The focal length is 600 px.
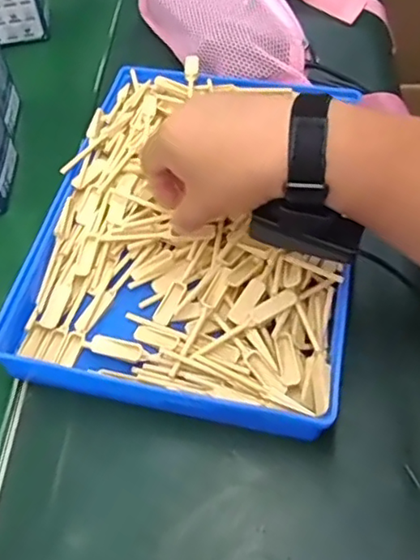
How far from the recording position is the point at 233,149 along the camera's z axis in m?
0.356

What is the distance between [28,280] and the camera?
0.449 metres

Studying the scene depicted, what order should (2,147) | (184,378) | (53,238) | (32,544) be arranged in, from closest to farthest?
(32,544) < (184,378) < (53,238) < (2,147)

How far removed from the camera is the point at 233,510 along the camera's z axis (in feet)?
1.267

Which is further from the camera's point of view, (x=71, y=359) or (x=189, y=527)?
(x=71, y=359)

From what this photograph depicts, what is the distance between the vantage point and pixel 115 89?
555 mm

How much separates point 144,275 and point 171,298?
0.029 m

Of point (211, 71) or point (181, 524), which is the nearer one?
point (181, 524)

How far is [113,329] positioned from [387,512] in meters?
0.215

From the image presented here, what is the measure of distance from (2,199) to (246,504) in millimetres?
321

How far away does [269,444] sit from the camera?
0.406 meters

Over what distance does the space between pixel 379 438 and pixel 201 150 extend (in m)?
0.220

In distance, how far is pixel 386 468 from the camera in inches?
15.43

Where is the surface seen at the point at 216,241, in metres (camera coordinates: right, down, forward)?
(0.005, -0.031, 0.465)

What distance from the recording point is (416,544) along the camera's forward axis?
369mm

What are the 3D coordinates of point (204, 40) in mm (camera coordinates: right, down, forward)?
(-5, -233, 558)

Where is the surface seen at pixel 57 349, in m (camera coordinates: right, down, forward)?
(-0.109, 0.049, 0.430)

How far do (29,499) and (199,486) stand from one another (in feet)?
0.348

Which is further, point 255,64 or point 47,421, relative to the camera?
point 255,64

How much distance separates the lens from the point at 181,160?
0.382 meters

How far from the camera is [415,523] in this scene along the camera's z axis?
1.226ft

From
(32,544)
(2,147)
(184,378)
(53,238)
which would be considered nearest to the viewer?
(32,544)

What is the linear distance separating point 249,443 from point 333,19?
1.621ft
